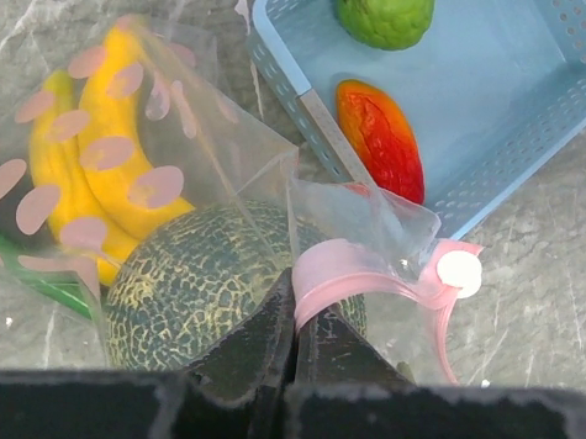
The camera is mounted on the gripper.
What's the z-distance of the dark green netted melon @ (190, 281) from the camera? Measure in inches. The distance from the camera to the dark green netted melon @ (190, 281) is 8.3 in.
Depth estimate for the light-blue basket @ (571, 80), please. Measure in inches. In camera coordinates, the light-blue basket @ (571, 80) has a depth of 19.4 in.
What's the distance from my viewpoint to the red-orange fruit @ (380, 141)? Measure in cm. From the lens, the red-orange fruit @ (380, 141) is about 39.5 cm away.
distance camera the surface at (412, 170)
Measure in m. In this image, the depth of the surface at (412, 170) is roughly 0.404 m.
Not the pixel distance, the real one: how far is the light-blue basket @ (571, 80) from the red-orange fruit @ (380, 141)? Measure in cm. As the crow flies, the light-blue basket @ (571, 80) to the red-orange fruit @ (380, 141) is 23.6 cm.
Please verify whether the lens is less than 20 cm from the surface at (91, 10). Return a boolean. false
